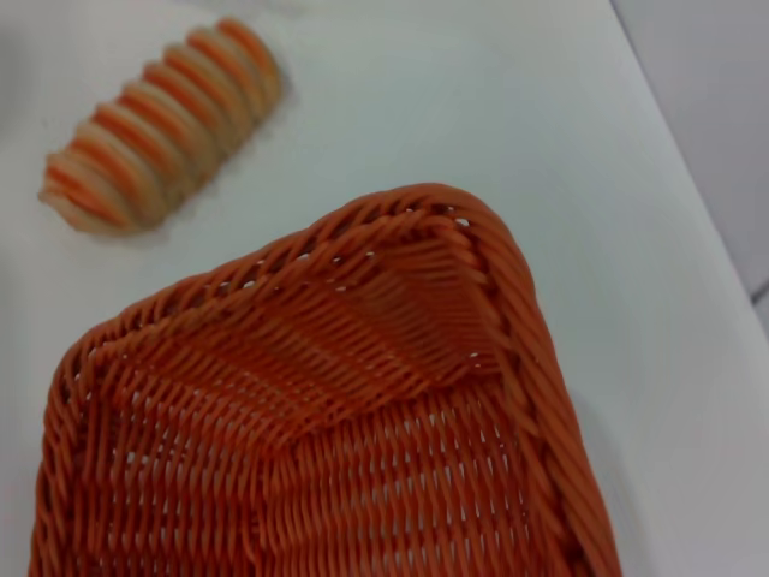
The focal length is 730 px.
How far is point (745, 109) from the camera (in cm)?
35.9
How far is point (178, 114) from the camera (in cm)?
36.8
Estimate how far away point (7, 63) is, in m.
0.423
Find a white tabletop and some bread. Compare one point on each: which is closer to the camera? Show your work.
White tabletop: pixel (505, 134), depth ≈ 42.0 cm
Bread: pixel (162, 126), depth ≈ 36.6 cm
Comparison: 36.6 < 42.0
Closer to the camera: bread
